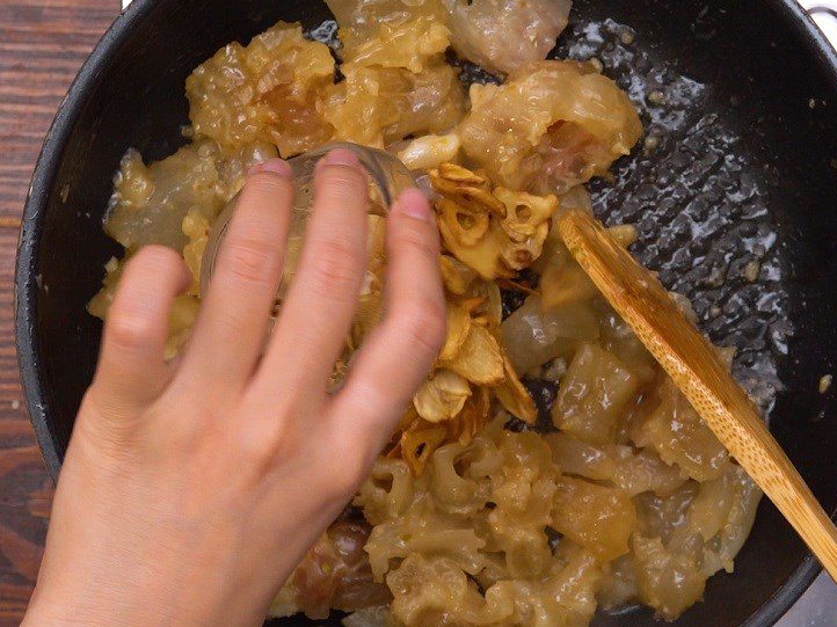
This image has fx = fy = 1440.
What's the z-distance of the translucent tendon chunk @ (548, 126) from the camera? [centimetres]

45.7 cm

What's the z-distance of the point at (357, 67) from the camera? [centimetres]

46.2 cm

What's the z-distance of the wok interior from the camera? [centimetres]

47.9 cm

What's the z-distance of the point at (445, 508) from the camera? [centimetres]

45.4 cm

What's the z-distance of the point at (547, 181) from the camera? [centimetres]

46.6 cm

